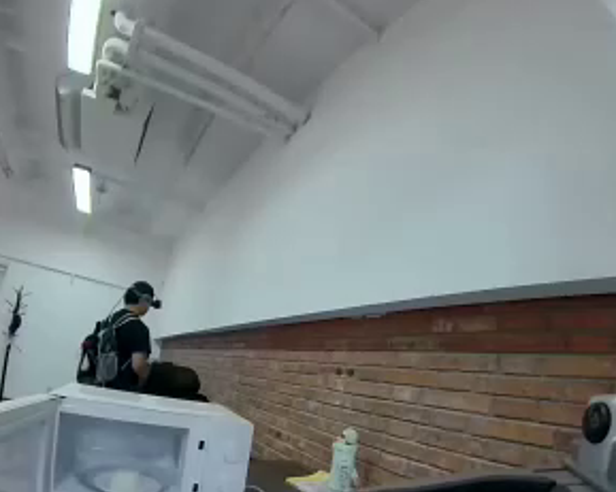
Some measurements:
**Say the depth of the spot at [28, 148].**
357.1 cm

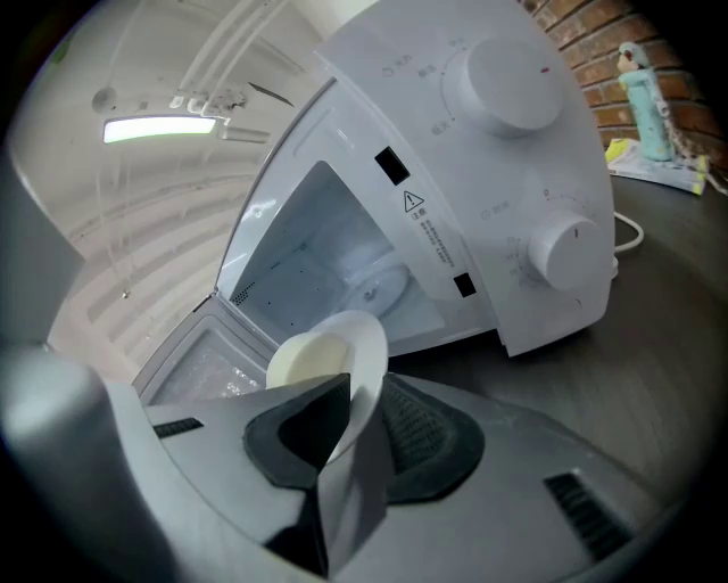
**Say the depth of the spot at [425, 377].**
17.7 cm

